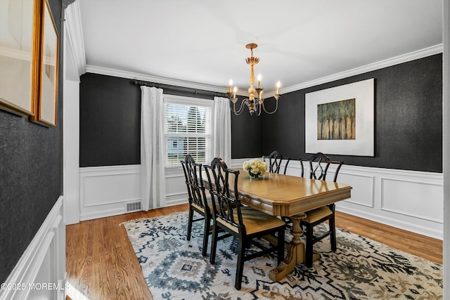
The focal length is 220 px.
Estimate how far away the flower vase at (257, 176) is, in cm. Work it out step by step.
Edges: (248, 174), (264, 174)
Actual span: about 19.5 cm
Span in the image = 264 - 248 = 16 px
Distance from the camera = focal length * actual span / span in the image = 220 * 19.5 / 16 = 268.1 cm
